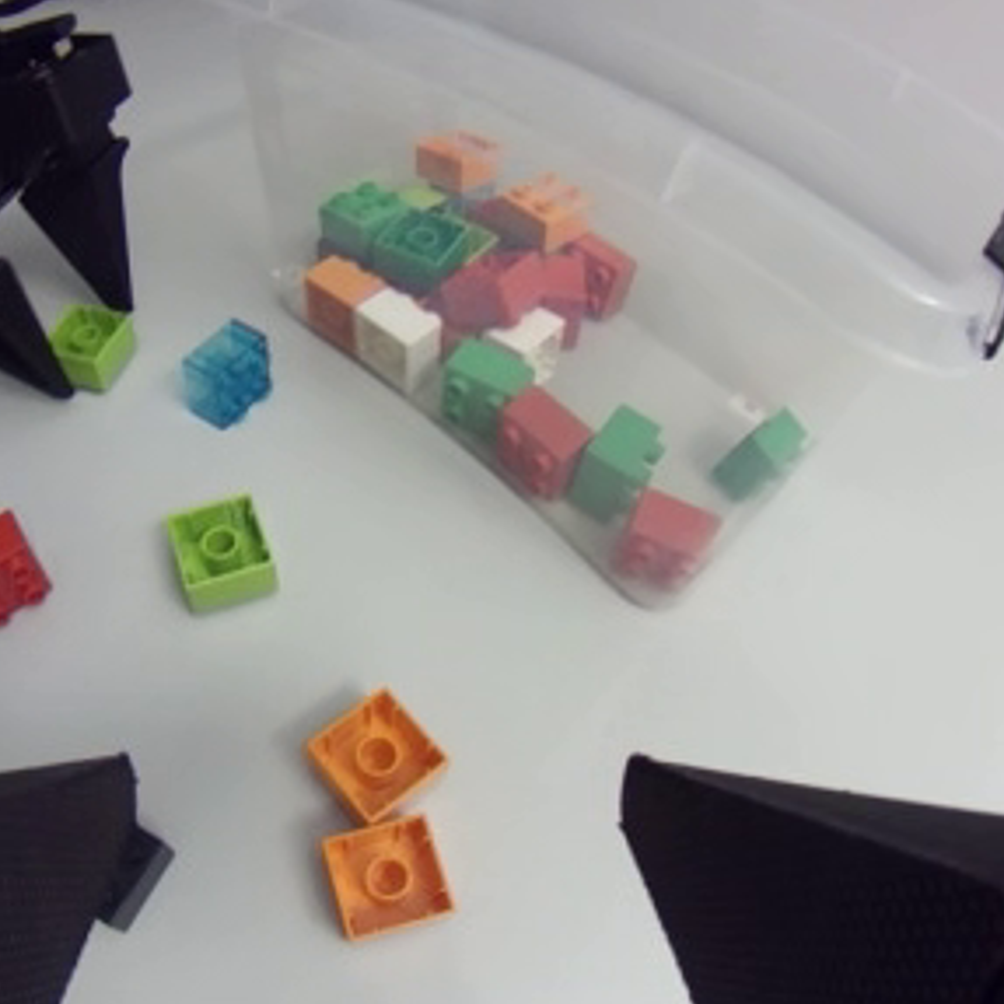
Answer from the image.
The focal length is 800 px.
Operator: How wide is the orange brick at (386, 869) from the gripper's point of view in cm? Answer in a sentence.
Robot: The breadth of the orange brick at (386, 869) is about 3.2cm.
Operator: Estimate the distance between the camera and the orange brick at (386, 869). [cm] Answer in a sentence.
Robot: The camera is separated from the orange brick at (386, 869) by 22.3cm.
